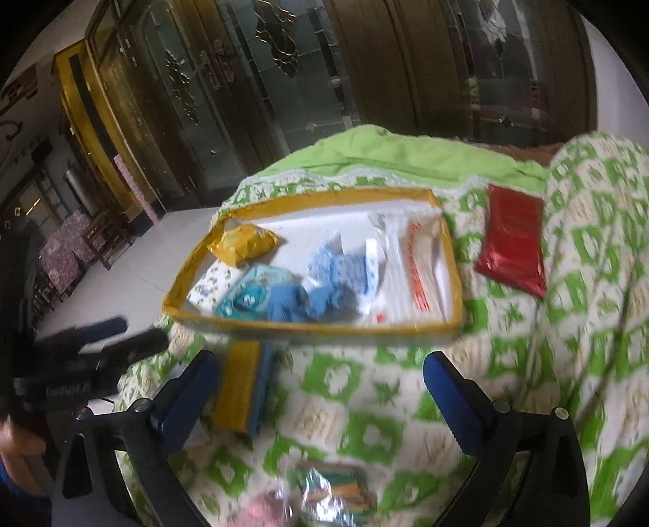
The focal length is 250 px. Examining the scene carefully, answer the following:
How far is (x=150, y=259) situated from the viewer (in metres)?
1.591

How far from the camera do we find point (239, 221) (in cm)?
36.0

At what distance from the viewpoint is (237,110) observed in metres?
1.061

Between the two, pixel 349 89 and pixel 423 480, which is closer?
pixel 423 480

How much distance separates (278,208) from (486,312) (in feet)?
0.934

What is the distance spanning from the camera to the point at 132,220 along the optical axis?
78.06 inches

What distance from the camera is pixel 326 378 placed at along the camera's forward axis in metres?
0.191

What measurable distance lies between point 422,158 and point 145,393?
0.493m

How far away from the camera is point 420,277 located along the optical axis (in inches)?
7.86

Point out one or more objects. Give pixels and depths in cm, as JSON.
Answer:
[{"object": "white pouch", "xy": [410, 264], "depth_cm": 19.9}, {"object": "red packet", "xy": [513, 239], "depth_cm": 19.4}, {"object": "blue cloth", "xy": [300, 302], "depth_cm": 20.8}, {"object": "teal pack", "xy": [247, 298], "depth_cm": 25.2}, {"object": "yellow snack packet", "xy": [243, 243], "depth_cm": 28.1}, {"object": "colourful bag", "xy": [328, 490], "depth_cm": 12.5}]

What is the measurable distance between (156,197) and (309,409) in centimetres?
276.7

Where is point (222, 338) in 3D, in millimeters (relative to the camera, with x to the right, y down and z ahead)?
(-102, 61, 240)

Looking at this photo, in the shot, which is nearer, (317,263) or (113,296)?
(317,263)

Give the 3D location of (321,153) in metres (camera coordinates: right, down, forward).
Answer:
(0.001, -0.218, 0.390)

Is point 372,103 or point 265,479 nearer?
point 265,479

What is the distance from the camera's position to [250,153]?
1.278 m

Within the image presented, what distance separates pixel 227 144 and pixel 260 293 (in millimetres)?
1427

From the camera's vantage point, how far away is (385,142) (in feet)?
1.208
